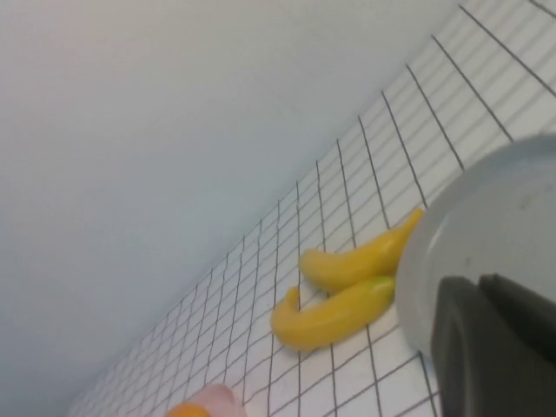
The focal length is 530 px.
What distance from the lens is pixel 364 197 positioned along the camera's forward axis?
0.637 meters

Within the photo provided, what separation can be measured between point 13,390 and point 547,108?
1.072 metres

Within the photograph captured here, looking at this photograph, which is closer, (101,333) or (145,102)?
(145,102)

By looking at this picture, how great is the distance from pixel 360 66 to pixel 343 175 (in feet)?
0.505

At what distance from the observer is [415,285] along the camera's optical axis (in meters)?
0.455

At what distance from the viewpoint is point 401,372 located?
0.423 metres

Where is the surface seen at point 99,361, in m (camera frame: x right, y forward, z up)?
(-0.347, 1.043, -0.279)

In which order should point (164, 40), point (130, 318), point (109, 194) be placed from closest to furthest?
point (164, 40), point (109, 194), point (130, 318)

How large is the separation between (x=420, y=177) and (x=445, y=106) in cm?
10.0

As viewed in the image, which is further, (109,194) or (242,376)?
(109,194)

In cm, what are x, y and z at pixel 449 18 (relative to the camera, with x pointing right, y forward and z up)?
(23.0, 70.5, 26.7)

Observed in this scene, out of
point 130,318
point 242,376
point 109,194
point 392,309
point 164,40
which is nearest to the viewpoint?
point 392,309

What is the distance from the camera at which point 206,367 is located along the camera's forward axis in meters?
0.725

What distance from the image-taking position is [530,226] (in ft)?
1.293

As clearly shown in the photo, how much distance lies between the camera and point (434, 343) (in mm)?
121

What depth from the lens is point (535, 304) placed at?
100mm

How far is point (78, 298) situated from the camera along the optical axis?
37.15 inches

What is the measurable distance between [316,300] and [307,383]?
0.338 feet

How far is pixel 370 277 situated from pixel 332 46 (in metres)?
0.360

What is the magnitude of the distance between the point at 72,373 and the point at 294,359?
2.216ft

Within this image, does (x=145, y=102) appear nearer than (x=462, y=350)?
No

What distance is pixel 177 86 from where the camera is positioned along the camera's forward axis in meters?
0.728

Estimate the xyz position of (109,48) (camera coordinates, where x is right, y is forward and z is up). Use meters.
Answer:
(-0.218, 0.694, 0.224)
